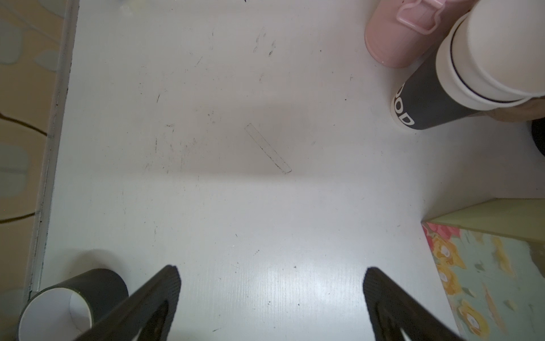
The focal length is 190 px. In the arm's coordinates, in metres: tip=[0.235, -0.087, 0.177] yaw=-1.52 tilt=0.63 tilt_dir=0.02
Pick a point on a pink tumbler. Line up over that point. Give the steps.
Pink tumbler: pixel (407, 25)
Going straight down, the gripper lands at: (269, 229)
Offset right in the image ≈ 0.162 m
Offset up in the image ≈ 0.224 m
Image right, in the arm's axes = (cos(yaw), sin(yaw)) = (cos(-1.52), sin(-1.52)) = (0.051, -0.999)
Image up, in the arm's axes = (-sin(yaw), cos(yaw)) = (0.999, 0.051)
Move = offset right × image right + offset up × image up = 0.162 × (0.051, -0.999) + 0.224 × (0.999, 0.051) = (0.232, -0.150) m
New position = tip + move = (0.235, -0.087) + (0.232, -0.150) = (0.467, -0.237) m
Length of the move = √(0.232² + (-0.150)²) = 0.276 m
Lined up before the move (within 0.02 m)? 0.276 ≥ 0.02, so no
